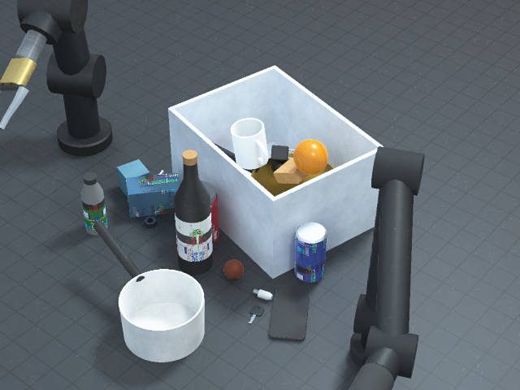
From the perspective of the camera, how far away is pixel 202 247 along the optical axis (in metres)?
2.27

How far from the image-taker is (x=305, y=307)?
2234mm

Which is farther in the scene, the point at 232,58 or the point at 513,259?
the point at 232,58

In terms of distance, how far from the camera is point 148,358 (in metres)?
2.13

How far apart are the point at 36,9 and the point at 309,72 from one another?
97.4 cm

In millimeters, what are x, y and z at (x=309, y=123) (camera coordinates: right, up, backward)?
(115, 168, -2507)

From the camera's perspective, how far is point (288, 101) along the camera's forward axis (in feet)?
8.35

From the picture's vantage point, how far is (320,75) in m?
2.91

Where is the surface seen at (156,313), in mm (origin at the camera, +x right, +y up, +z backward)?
(-215, -246, -2228)

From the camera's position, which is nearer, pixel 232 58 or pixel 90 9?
pixel 232 58

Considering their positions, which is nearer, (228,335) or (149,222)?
(228,335)

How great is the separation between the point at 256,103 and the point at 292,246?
439 mm

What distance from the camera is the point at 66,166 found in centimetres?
260.9

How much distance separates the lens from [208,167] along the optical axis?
2.36 meters

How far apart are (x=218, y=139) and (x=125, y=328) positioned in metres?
0.61

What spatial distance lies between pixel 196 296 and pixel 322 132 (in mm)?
527

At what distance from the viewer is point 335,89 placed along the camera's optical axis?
2863 mm
